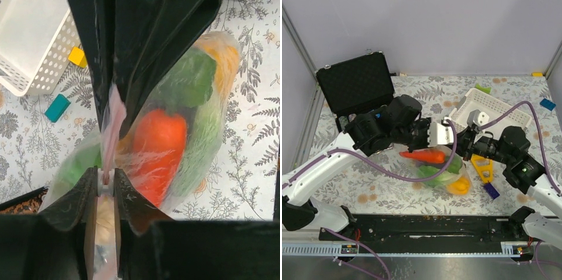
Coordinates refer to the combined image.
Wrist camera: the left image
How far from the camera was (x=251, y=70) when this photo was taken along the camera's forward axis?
0.382 metres

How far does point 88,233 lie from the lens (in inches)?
3.22

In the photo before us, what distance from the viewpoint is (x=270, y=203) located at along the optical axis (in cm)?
38.6

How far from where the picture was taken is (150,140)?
7.34 inches

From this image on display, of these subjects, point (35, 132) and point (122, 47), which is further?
point (35, 132)

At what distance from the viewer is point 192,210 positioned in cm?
41.4

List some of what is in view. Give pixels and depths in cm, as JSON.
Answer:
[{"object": "zipper", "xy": [110, 131], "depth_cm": 11.7}]

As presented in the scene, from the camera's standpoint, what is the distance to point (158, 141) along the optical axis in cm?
18.8

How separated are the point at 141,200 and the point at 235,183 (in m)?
0.334

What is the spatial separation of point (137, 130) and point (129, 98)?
7.9 cm

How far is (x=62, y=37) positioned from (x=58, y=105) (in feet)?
0.406

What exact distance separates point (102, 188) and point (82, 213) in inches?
2.01

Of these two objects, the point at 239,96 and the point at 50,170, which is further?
the point at 50,170

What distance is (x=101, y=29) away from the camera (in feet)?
0.283

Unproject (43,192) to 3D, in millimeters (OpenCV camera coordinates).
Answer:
(-179, 97, 448)

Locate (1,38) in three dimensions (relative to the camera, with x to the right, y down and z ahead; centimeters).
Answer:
(-28.8, -21.2, 48.8)

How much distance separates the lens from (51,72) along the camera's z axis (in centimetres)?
41.7

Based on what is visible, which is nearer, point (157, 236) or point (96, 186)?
point (157, 236)
